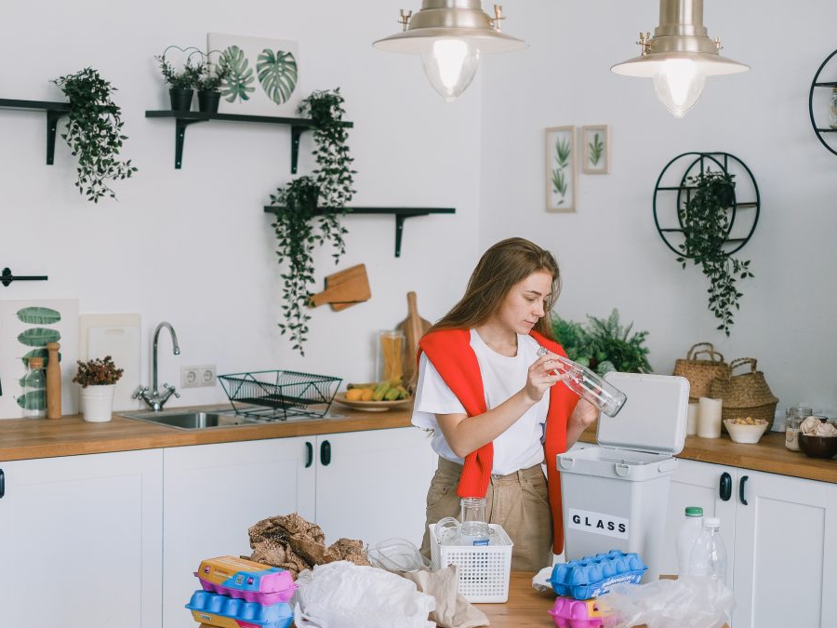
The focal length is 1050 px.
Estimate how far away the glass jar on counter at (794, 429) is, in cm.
350.0
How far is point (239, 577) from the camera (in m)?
2.00
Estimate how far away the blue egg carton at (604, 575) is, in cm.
214.3
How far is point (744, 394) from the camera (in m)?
3.79
